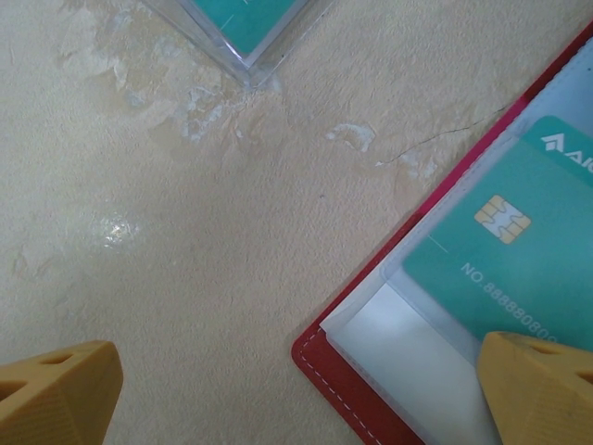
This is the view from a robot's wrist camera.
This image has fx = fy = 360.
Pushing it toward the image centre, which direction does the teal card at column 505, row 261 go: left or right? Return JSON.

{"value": "left"}

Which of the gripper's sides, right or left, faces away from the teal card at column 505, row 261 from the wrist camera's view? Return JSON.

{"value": "left"}

